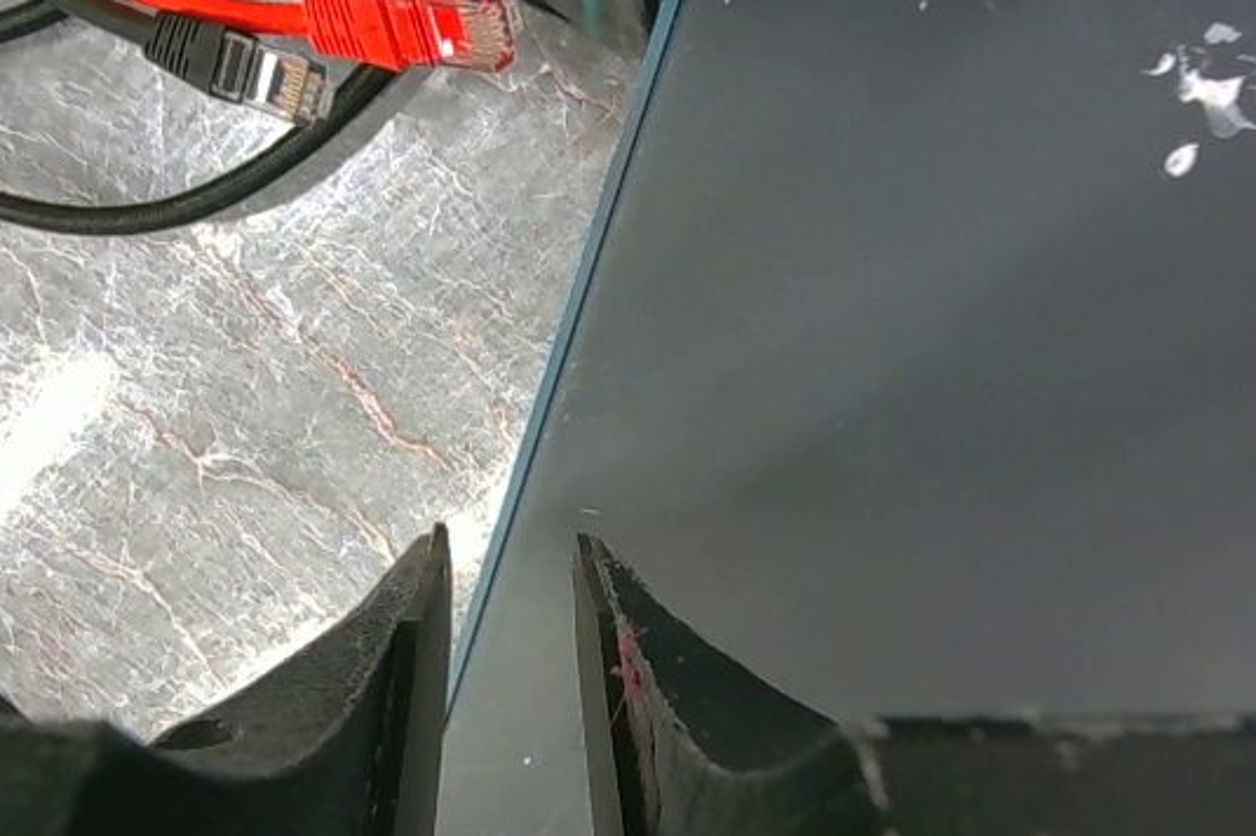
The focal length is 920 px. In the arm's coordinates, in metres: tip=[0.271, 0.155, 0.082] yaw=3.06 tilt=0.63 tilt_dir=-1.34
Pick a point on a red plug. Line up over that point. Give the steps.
Red plug: at (400, 19)
Where the gripper would land: (545, 500)
Offset right in the image ≈ -0.022 m
Offset up in the image ≈ 0.084 m
Image right, in the arm's axes = (cos(yaw), sin(yaw)) = (cos(3.06), sin(3.06)) = (-0.997, 0.082)
Image up, in the arm's axes = (-sin(yaw), cos(yaw)) = (-0.082, -0.997)
Move = offset right × image right + offset up × image up = -0.022 × (-0.997, 0.082) + 0.084 × (-0.082, -0.997) = (0.015, -0.086) m
Target = tip + move = (0.271, 0.155) + (0.015, -0.086) = (0.286, 0.069) m
Distance to move = √(0.015² + (-0.086)²) = 0.087 m
Lined up to begin with (within 0.02 m)? 0.087 ≥ 0.02, so no
